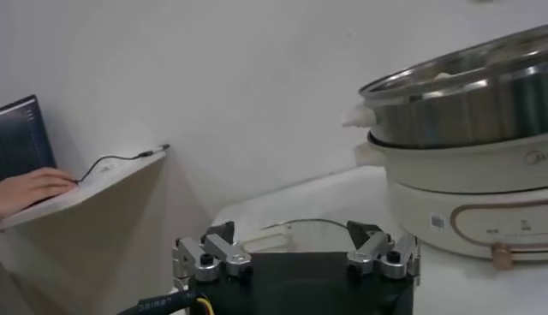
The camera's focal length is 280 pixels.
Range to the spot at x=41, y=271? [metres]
0.935 m

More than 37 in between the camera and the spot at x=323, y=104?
no

